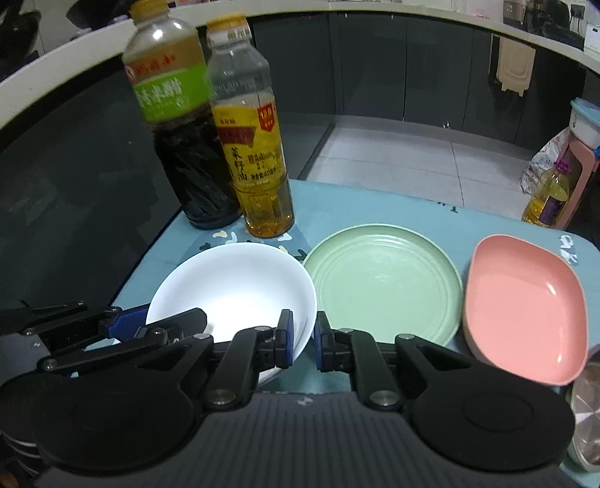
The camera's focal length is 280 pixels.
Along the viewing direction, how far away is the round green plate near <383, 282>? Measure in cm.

I'd estimate 24.4 centimeters.

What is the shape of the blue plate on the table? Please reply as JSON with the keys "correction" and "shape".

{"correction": "The plate is light green, not blue.", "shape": "round"}

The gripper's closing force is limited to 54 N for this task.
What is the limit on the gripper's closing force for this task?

54 N

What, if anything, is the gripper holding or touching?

The gripper has the rim of the white bowl between its jaws.

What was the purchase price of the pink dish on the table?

Cannot be determined from the photo.

